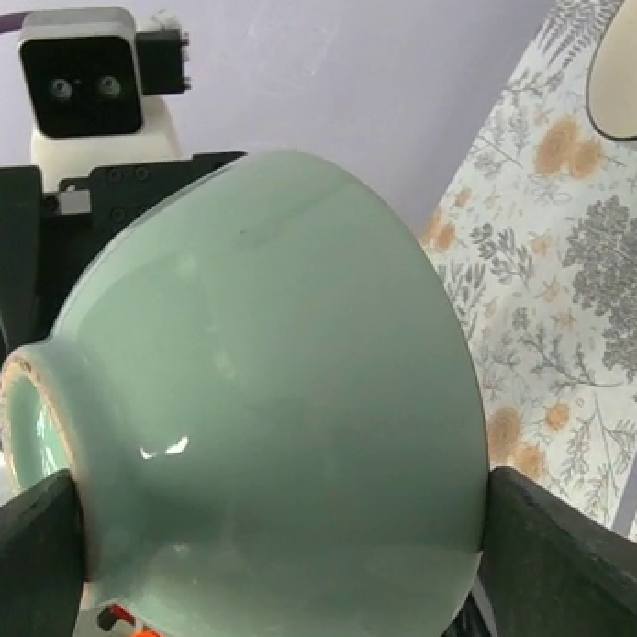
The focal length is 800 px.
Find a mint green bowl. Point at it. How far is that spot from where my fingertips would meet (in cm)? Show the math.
Where the fingertips would meet: pixel (285, 477), depth: about 14.9 cm
Mint green bowl: pixel (246, 397), depth: about 12.7 cm
Ahead = object depth - fingertip depth = 12.7 - 14.9 = -2.2 cm
Right of the fingertips: about -0.6 cm
Down from the fingertips: about -1.5 cm
Total distance = sqrt(ahead^2 + right^2 + down^2) = sqrt((-2.2)^2 + (-0.6)^2 + (-1.5)^2) = 2.7 cm
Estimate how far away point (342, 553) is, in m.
0.132
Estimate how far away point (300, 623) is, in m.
0.138
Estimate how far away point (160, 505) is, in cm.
13.2
